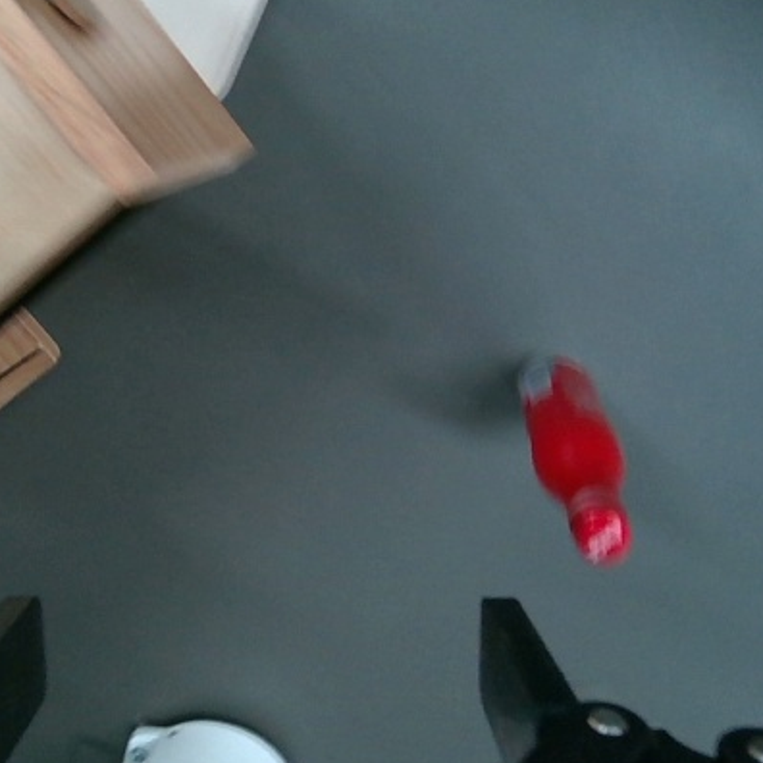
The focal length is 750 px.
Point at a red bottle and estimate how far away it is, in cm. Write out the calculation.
Pixel: (575, 447)
Edge pixels: (538, 476), (618, 444)
Size in pixels = sqrt((618 - 538)^2 + (476 - 444)^2) = 86 px
True size ≈ 5.2 cm
Distance = focal length * true size / size in pixels = 750 * 5.2 / 86 = 45.3 cm
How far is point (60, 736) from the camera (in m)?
0.775
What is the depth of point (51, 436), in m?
0.634
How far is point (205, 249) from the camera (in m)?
0.549
